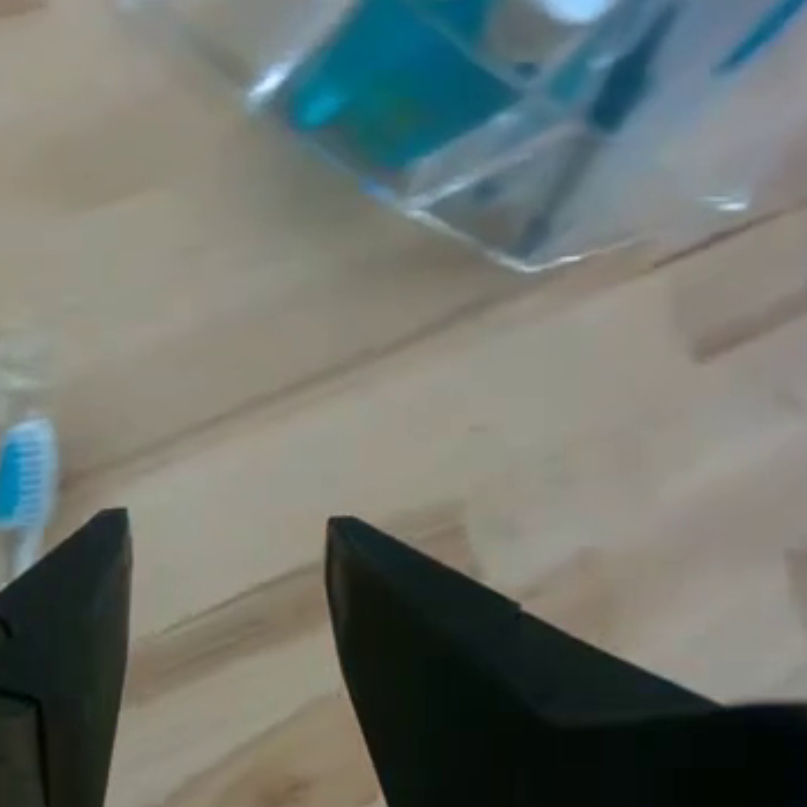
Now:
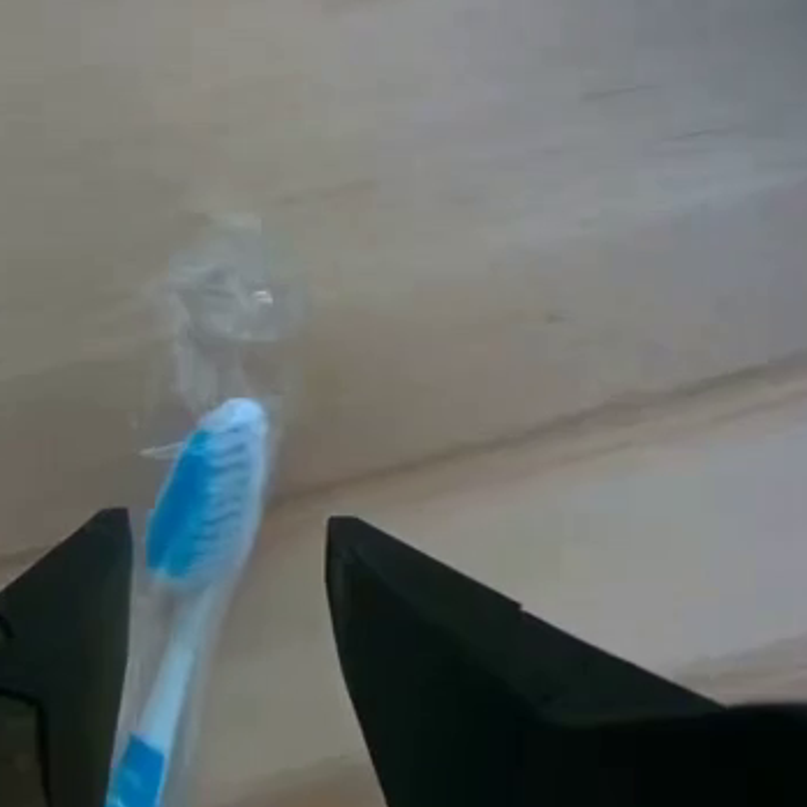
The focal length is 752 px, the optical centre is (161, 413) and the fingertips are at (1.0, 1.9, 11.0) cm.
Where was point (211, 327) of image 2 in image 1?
[11, 382]
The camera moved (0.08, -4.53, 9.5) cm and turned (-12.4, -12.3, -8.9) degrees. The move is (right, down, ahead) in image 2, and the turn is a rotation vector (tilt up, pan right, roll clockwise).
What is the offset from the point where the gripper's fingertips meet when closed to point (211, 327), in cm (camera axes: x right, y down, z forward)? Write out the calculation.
Match in image 1: (11, 382)
Lens distortion: small
With the camera's turn undone = (11, 382) rotated by (12.4, 12.3, 8.9) degrees = (192, 206)
Disparity in y = 206 - 327 = -121 px
Pixels from centre = 206 - 413 = -207 px
Depth = (focal length · move down - pixels from centre · move ahead) / disparity = (752 · (-4.53) - (-207) · 9.5) / (-121) = (-3406.56 - (-1966.5)) / (-121) = -1440.06 / (-121) = 11.9 cm
Right of the camera = (x - centre x) · depth / focal length = (211 - 161) · 11.9 / 752 = 0.8 cm
Down from the camera = (y - centre y) · depth / focal length = (327 - 413) · 11.9 / 752 = -1.4 cm
From the fingertips = (right, down, depth) - fingertips = (0.8, -1.4, 11.9) - (1.0, 1.9, 11.0) = (-0.2, -3.3, 0.9) cm
Between the fingers? no
